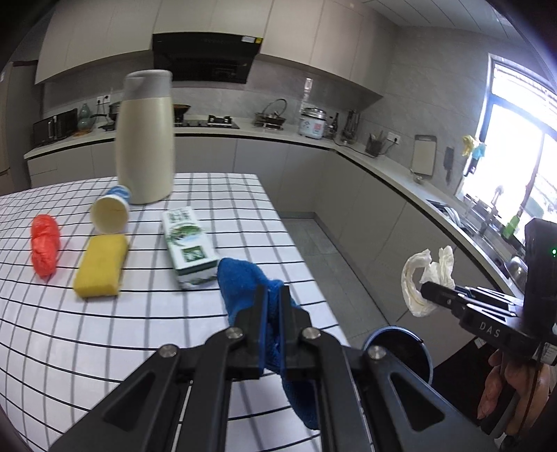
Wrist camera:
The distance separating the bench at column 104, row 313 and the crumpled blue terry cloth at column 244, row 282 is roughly 7.9 inches.
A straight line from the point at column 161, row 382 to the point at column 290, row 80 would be 91.6 inches long.
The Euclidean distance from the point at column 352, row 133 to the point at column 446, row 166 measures 45.7 inches.
